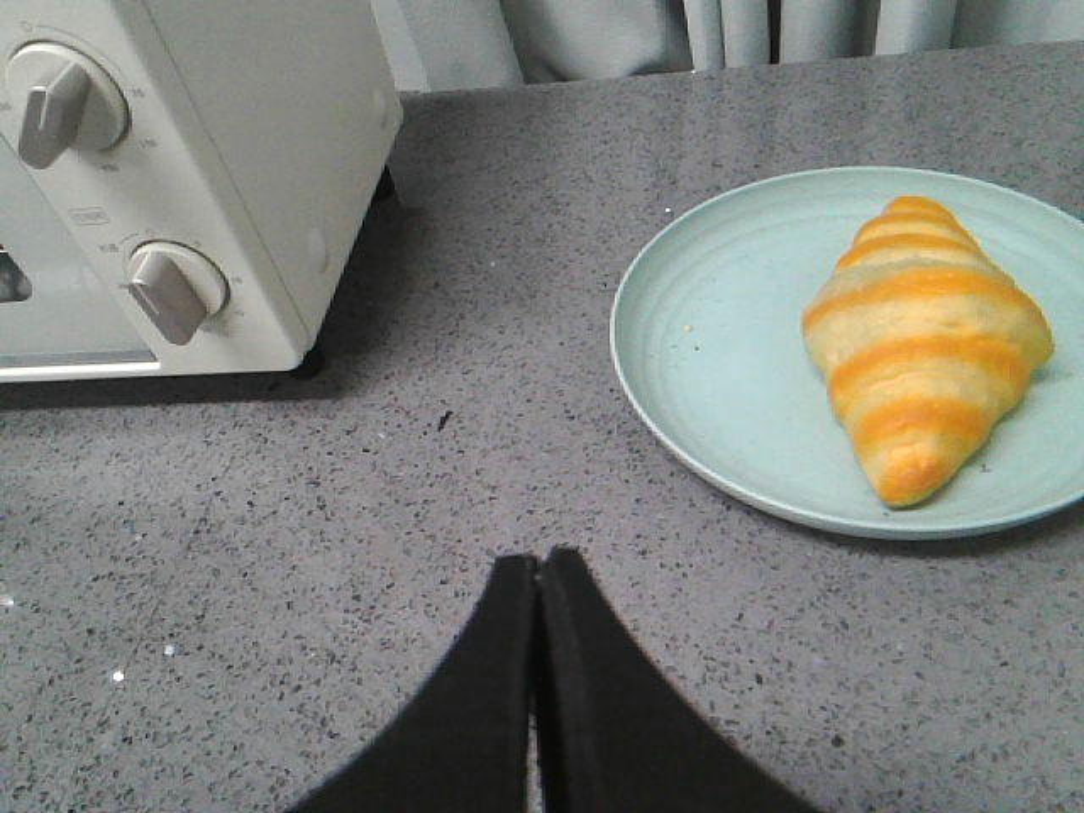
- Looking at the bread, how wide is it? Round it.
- 0.08 meters
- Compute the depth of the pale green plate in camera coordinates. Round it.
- 0.34 meters
